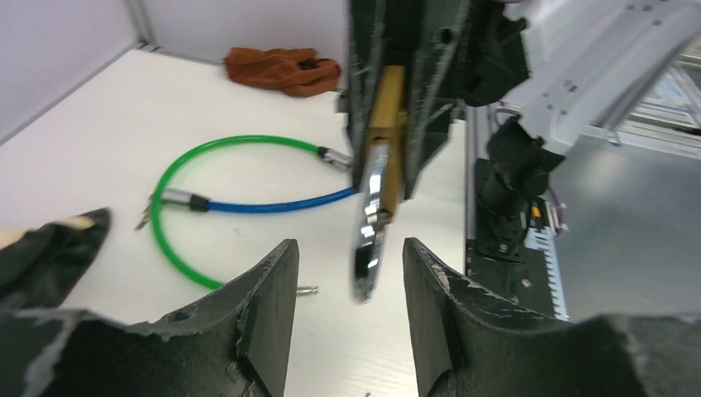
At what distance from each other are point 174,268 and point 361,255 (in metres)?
0.384

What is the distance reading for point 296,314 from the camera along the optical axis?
0.415 metres

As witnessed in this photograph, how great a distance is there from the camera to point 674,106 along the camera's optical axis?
2.709 ft

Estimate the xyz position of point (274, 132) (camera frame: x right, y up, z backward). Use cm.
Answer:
(-14.0, 11.5, -61.5)

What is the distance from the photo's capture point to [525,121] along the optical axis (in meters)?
0.441

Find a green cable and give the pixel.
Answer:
[240, 141]

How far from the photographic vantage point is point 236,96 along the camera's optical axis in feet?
2.196

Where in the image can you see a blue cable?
[273, 207]

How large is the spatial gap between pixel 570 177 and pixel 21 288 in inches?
30.40

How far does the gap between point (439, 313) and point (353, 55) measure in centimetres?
13.9

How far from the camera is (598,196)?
0.601 m

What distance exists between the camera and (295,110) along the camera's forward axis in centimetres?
66.0

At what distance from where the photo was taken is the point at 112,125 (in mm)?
582

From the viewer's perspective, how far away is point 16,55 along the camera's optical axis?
0.556m

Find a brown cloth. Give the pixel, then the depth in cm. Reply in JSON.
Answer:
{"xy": [281, 68], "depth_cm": 68.1}

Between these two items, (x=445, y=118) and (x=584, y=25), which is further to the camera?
(x=584, y=25)

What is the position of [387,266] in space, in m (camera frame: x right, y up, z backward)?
(0.041, -0.088, -0.470)

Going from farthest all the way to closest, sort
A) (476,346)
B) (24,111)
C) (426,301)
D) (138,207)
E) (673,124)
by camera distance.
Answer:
1. (673,124)
2. (24,111)
3. (138,207)
4. (426,301)
5. (476,346)

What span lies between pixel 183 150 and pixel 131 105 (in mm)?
159

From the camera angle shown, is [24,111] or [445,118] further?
[24,111]
